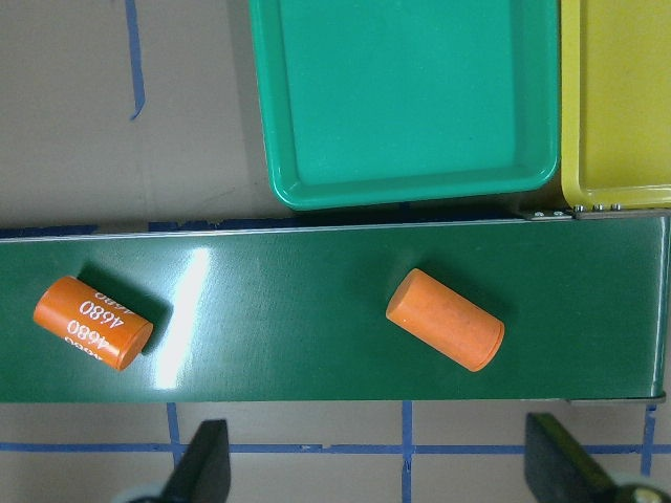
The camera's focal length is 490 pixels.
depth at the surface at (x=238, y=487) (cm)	53
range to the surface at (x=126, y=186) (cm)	47
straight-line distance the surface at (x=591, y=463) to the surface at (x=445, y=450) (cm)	42
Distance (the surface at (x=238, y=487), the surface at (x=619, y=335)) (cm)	41
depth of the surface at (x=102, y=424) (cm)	52
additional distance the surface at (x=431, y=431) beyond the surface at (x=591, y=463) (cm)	38
